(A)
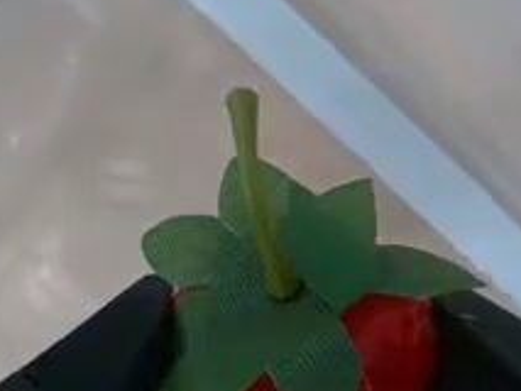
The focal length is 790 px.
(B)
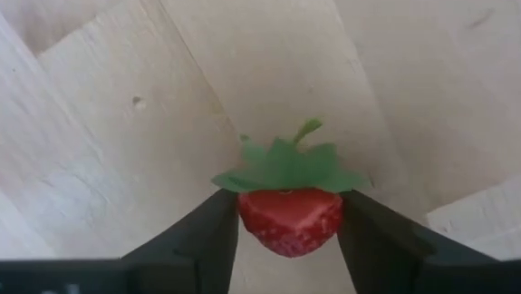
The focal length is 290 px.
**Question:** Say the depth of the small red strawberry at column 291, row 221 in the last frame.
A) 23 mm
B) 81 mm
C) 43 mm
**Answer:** B)

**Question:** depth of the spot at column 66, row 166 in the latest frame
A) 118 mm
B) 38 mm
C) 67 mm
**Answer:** A)

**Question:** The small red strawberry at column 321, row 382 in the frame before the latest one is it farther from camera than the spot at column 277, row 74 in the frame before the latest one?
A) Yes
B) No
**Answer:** B)

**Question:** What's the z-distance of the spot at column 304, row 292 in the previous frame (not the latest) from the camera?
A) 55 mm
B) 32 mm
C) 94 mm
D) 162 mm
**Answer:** C)

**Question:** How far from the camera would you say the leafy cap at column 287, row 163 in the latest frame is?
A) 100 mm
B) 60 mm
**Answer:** A)

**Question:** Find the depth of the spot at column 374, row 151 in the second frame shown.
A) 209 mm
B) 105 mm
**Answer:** B)

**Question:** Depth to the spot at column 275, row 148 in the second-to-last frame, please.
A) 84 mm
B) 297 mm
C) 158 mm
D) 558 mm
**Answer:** C)

